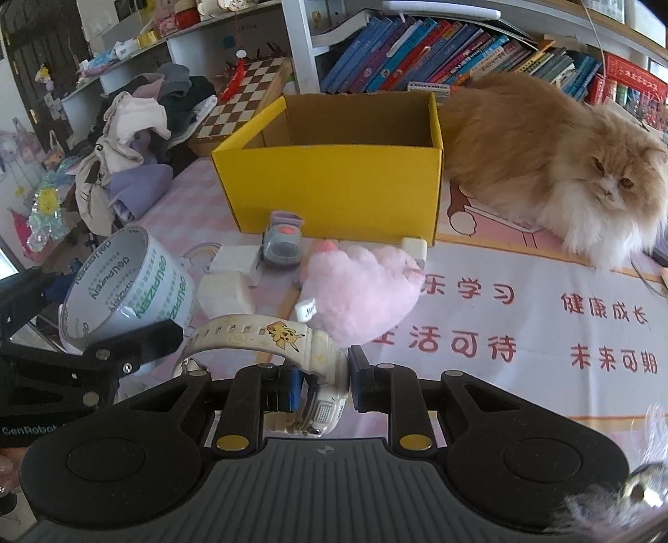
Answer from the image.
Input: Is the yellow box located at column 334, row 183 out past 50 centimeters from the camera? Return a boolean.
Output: false
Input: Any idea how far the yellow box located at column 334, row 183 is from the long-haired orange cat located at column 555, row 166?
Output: 27.1 centimeters
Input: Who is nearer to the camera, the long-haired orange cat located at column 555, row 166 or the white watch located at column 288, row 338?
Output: the white watch
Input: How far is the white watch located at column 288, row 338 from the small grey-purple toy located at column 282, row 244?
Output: 19.5 centimeters
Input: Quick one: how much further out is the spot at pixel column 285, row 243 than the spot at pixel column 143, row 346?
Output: 18.2 centimeters
